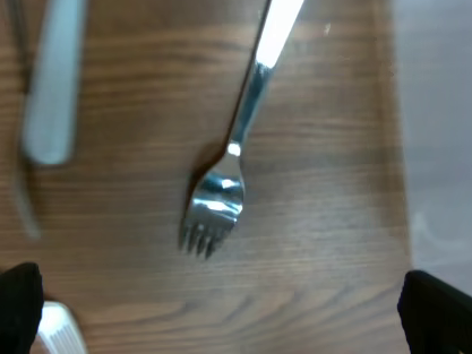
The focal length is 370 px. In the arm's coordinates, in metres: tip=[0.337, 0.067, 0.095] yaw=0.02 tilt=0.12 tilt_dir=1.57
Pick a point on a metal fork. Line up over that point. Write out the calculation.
Metal fork: pixel (217, 193)
Spot straight below the gripper: (221, 148)
Offset right in the picture: about -0.001 m
Offset up in the picture: about -0.025 m
Picture right, in the arm's axes = (cos(yaw), sin(yaw)) = (cos(0.02), sin(0.02)) = (1.000, 0.020)
Picture up, in the arm's axes = (-sin(yaw), cos(yaw)) = (-0.020, 1.000)
Move = offset right * picture right + offset up * picture up = -0.001 * (1.000, 0.020) + (-0.025) * (-0.020, 1.000) = (-0.001, -0.025) m
Goal = tip + move = (0.337, 0.067) + (-0.001, -0.025) = (0.336, 0.042) m
Length of the move = sqrt((-0.001)^2 + (-0.025)^2) = 0.025 m
Lined up before moving (within 0.02 m)? 0.025 >= 0.02, so no
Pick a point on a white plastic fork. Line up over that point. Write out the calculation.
White plastic fork: pixel (59, 333)
Spot straight below the gripper: (221, 148)
Offset right in the picture: about -0.104 m
Offset up in the picture: about -0.127 m
Picture right, in the arm's axes = (cos(yaw), sin(yaw)) = (cos(0.02), sin(0.02)) = (1.000, 0.020)
Picture up, in the arm's axes = (-sin(yaw), cos(yaw)) = (-0.020, 1.000)
Move = offset right * picture right + offset up * picture up = -0.104 * (1.000, 0.020) + (-0.127) * (-0.020, 1.000) = (-0.101, -0.129) m
Goal = tip + move = (0.337, 0.067) + (-0.101, -0.129) = (0.236, -0.062) m
Length of the move = sqrt((-0.101)^2 + (-0.129)^2) = 0.164 m
Lined up before moving (within 0.02 m)? 0.164 >= 0.02, so no
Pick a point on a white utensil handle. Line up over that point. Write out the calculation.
White utensil handle: pixel (49, 129)
Spot straight below the gripper: (221, 148)
Offset right in the picture: about -0.089 m
Offset up in the picture: about 0.011 m
Picture right, in the arm's axes = (cos(yaw), sin(yaw)) = (cos(0.02), sin(0.02)) = (1.000, 0.020)
Picture up, in the arm's axes = (-sin(yaw), cos(yaw)) = (-0.020, 1.000)
Move = offset right * picture right + offset up * picture up = -0.089 * (1.000, 0.020) + 0.011 * (-0.020, 1.000) = (-0.089, 0.009) m
Goal = tip + move = (0.337, 0.067) + (-0.089, 0.009) = (0.248, 0.076) m
Length of the move = sqrt((-0.089)^2 + 0.009^2) = 0.089 m
Lined up before moving (within 0.02 m)? 0.089 >= 0.02, so no
